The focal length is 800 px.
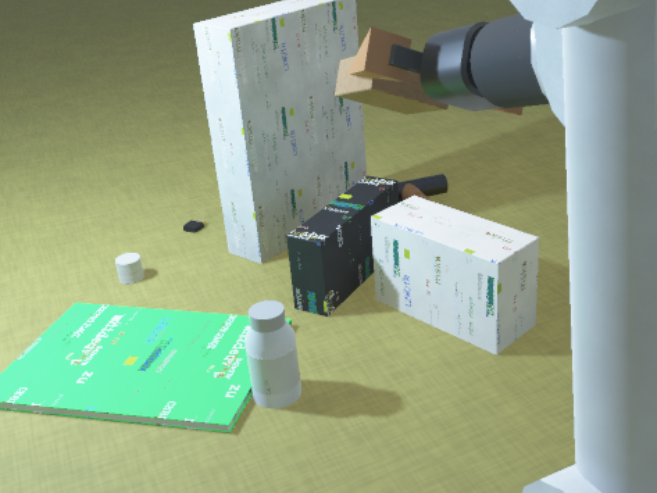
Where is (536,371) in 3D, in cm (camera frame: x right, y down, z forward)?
(19.0, 11.5, 71.6)

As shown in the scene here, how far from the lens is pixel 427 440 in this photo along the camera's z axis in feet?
2.134

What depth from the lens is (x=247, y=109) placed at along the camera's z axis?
2.837 feet

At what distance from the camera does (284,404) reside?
2.319 ft

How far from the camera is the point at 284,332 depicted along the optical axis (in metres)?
0.685

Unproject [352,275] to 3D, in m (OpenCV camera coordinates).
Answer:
(0.026, 0.031, 0.859)

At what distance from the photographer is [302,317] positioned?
2.737ft

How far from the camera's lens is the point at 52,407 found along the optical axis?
726mm

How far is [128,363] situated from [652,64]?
0.590 meters

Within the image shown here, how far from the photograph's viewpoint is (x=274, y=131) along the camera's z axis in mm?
904

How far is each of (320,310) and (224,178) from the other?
201mm

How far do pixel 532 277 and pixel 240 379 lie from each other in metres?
0.287

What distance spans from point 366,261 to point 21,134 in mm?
813

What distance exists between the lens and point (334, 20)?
0.934 metres

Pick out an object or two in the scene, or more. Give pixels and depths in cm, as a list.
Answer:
- box [338,246]: 82.1 cm
- book [132,368]: 76.5 cm
